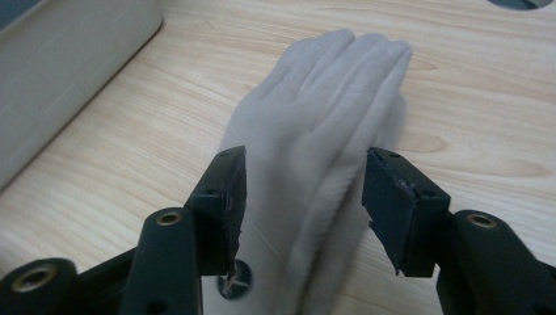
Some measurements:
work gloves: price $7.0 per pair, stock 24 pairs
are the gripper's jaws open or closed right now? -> the jaws are open.
From where the camera stands, is the beige glove @ (315, 131) or the spot at pixel (283, 219) closer? -> The spot at pixel (283, 219)
How far off is the spot at pixel (404, 295) from whoever took this picture? -> About 13.3 centimetres
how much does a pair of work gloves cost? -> $7.0 per pair
Give me the direct distance from the beige glove @ (315, 131) to the spot at pixel (283, 219). -> About 5.5 centimetres
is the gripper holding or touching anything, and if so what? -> it doesn't look like it's gripping anything, but there's a light grey glove between its fingers.
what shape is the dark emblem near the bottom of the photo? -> round
